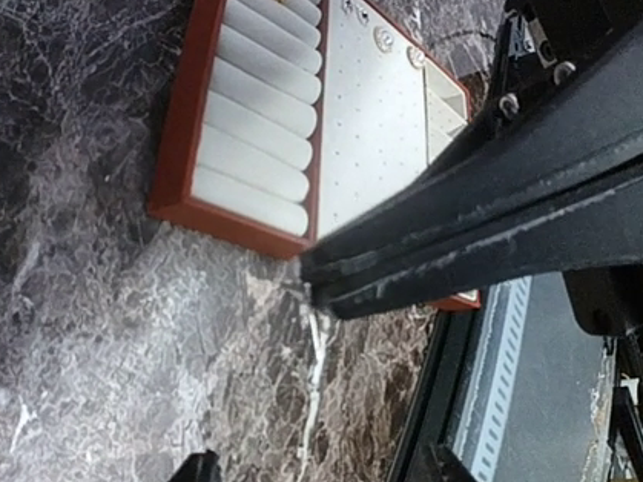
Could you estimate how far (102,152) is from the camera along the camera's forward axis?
169mm

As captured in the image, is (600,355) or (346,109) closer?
(346,109)

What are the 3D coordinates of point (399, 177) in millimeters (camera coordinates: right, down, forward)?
(40, -32, 266)

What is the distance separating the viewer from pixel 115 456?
156 mm

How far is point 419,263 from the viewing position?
7.9 centimetres

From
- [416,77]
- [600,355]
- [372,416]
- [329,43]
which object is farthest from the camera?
[600,355]

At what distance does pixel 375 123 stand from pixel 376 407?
5.66 inches

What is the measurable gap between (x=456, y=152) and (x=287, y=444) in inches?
6.02

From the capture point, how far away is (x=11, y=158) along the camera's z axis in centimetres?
14.3

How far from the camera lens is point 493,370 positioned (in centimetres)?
36.4

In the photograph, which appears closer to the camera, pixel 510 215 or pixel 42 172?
pixel 510 215

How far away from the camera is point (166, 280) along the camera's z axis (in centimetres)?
18.2

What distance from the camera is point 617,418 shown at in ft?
2.266

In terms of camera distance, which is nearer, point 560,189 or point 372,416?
point 560,189

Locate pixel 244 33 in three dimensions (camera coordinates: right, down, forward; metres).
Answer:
(-0.031, -0.083, 0.197)

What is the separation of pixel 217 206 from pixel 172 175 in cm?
1.9

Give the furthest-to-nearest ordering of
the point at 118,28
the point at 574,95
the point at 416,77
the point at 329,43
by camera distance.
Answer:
the point at 416,77
the point at 329,43
the point at 118,28
the point at 574,95

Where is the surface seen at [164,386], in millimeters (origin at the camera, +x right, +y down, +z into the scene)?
(-54, 51, 175)

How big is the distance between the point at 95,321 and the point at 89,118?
6.9cm

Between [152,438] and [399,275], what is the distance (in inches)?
5.07

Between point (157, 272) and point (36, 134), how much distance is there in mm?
64

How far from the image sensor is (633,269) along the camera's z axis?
0.122 meters

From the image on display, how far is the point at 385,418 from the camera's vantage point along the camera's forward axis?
0.874 feet
